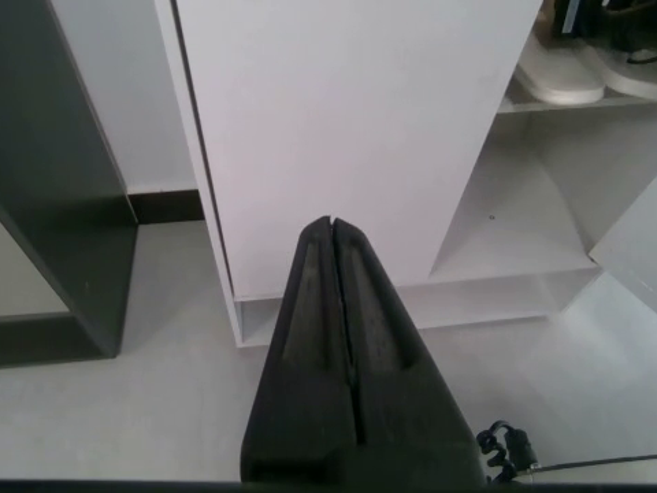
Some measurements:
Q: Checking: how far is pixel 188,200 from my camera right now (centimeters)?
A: Seen from the camera, pixel 188,200 lies at a depth of 68.8 cm.
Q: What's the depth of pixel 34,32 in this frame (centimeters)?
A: The camera sees pixel 34,32 at a depth of 41.9 cm.
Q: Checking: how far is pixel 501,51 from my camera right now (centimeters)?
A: Pixel 501,51 is at a depth of 31.7 cm.
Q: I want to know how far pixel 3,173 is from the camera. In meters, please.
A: The depth of pixel 3,173 is 0.352 m.
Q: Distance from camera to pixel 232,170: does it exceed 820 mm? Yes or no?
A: No
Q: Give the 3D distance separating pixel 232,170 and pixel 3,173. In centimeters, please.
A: distance from pixel 232,170 to pixel 3,173 is roughly 19.4 cm
